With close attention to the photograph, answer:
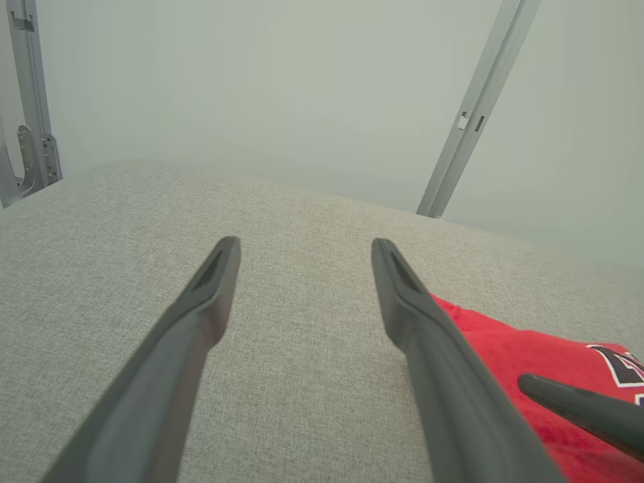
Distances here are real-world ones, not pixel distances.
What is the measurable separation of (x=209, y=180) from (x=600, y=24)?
812 mm

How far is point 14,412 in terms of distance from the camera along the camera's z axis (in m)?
0.169

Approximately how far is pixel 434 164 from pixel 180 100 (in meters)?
0.619

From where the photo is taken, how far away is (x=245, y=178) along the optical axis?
1.628ft

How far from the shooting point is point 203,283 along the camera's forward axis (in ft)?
0.272

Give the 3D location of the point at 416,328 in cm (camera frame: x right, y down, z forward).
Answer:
(2.2, 2.0, 7.8)

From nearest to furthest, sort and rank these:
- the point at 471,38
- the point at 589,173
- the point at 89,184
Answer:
the point at 89,184 < the point at 471,38 < the point at 589,173

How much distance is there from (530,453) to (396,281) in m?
0.044

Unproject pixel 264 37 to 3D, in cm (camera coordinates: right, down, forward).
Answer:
(-11.9, -42.7, 65.8)

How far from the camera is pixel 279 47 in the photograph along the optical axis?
0.669 meters

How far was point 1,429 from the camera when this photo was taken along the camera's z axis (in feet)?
0.529

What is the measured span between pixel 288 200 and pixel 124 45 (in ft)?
1.909

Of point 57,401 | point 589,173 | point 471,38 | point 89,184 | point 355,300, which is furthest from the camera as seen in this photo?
point 589,173

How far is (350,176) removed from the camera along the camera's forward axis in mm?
818

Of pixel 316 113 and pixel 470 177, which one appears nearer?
pixel 316 113

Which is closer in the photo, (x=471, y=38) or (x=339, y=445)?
(x=339, y=445)

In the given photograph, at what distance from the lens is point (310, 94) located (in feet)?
2.361

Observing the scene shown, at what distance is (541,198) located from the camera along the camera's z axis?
0.840 metres

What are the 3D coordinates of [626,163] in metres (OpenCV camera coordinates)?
(0.714, -0.183, 0.787)

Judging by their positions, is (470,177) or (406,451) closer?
(406,451)

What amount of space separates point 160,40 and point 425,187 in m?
0.697

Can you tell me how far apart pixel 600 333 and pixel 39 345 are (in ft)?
1.641

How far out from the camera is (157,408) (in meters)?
0.057
